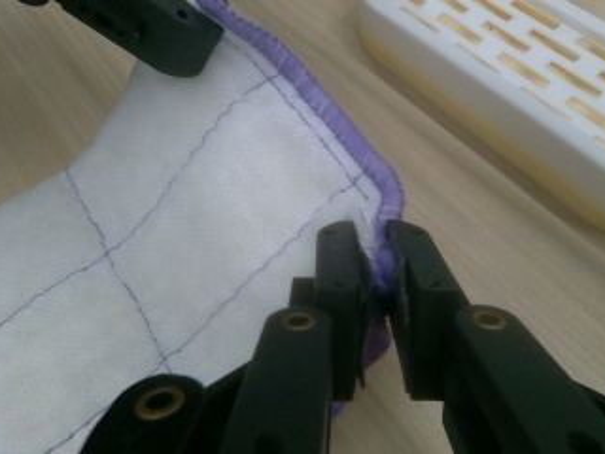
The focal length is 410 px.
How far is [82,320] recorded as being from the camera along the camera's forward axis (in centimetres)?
13.7

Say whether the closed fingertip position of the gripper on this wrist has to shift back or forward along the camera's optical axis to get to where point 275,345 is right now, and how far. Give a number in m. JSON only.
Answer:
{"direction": "back", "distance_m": 0.050}

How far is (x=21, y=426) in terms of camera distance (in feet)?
0.398

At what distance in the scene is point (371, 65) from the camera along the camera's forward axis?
17.8 cm

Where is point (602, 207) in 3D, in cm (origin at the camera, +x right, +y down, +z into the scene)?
(9.6, -0.6, 12.5)

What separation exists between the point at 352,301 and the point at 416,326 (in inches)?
0.49

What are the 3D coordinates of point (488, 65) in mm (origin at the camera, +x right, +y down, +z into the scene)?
(72, -63, 154)

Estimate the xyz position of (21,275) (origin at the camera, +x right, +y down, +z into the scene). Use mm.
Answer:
(-103, 18, 158)

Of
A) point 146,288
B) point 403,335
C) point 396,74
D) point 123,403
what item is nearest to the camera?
point 123,403

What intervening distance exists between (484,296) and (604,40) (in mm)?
111

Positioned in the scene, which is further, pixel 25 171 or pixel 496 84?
pixel 25 171

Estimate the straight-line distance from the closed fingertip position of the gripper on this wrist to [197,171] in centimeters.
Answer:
5.6

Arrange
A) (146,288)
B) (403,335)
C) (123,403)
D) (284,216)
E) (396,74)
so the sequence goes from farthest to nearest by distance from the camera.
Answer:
1. (396,74)
2. (146,288)
3. (284,216)
4. (403,335)
5. (123,403)

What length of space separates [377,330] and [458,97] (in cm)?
10.1

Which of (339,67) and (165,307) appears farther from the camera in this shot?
(339,67)

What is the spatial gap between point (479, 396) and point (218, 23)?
101 millimetres

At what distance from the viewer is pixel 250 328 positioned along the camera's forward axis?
10.1 centimetres

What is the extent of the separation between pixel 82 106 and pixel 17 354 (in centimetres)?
11.2

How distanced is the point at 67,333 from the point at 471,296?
13.2cm

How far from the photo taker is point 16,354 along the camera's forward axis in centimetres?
13.8

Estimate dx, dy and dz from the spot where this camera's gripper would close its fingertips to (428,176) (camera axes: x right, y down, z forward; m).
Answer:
(0.031, -0.025, 0.041)

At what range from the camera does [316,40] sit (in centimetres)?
18.9

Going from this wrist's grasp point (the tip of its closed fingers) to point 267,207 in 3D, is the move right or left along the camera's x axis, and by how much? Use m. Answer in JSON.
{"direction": "left", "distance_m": 0.025}

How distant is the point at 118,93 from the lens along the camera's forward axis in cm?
19.4

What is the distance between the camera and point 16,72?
210 millimetres

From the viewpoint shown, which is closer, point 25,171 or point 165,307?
point 165,307

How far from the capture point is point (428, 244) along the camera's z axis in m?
0.085
